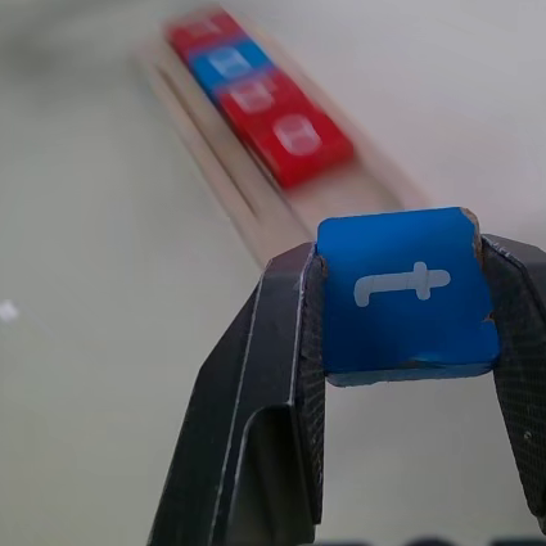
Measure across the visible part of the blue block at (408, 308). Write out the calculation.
Real size ≈ 3.2 cm
Endpoints: (401, 212), (414, 377)
Apparent size = √((414 − 401)² + (377 − 212)²) = 166 px
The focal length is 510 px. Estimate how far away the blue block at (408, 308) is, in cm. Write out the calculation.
Distance = focal length × real size ÷ apparent size = 510 × 3.2 ÷ 166 = 9.8 cm
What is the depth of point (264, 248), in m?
0.17
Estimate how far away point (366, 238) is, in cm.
9.8
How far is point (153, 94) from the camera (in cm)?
23.2
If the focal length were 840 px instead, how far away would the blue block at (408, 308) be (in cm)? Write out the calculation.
Distance = focal length × real size ÷ apparent size = 840 × 3.2 ÷ 166 = 16.2 cm
